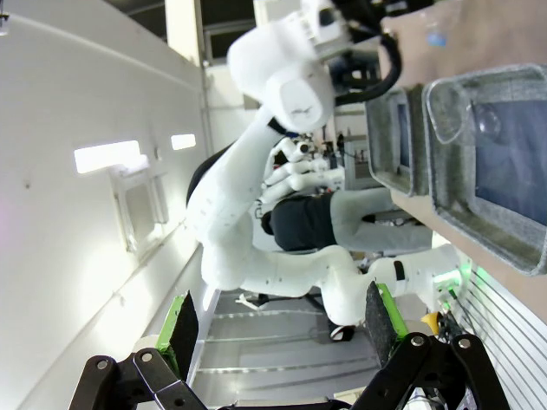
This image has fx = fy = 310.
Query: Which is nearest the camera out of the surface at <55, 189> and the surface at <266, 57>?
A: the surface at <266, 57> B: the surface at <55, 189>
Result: A: the surface at <266, 57>
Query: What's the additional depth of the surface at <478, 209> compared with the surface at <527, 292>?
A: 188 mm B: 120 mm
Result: B: 120 mm
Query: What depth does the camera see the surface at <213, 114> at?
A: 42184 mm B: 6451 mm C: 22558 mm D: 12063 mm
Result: B: 6451 mm
